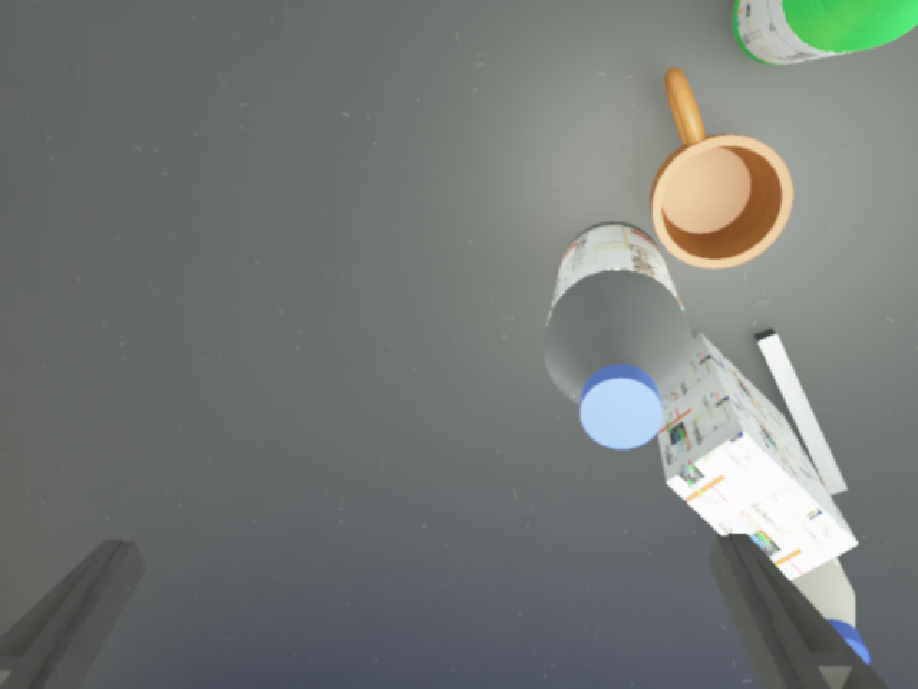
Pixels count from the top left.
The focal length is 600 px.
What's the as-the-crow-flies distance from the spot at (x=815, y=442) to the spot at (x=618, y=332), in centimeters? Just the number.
25.7
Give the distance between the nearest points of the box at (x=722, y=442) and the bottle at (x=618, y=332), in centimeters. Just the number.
4.1
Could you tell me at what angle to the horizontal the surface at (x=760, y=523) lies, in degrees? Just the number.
0
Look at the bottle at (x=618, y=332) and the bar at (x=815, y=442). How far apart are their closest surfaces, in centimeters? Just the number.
7.3
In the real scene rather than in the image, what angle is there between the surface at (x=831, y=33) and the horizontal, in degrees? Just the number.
66
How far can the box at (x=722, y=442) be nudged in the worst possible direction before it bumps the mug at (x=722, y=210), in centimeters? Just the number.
6.2
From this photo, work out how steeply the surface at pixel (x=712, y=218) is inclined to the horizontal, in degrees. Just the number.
0
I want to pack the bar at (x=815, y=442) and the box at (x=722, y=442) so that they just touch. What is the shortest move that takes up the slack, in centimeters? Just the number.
0.5
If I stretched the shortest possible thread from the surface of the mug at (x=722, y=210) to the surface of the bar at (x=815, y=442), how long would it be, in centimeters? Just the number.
7.3
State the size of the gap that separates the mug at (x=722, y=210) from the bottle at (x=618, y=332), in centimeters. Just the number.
0.7
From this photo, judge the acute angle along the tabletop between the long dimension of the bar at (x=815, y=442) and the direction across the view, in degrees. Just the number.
59
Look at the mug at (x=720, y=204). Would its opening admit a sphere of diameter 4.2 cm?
Yes
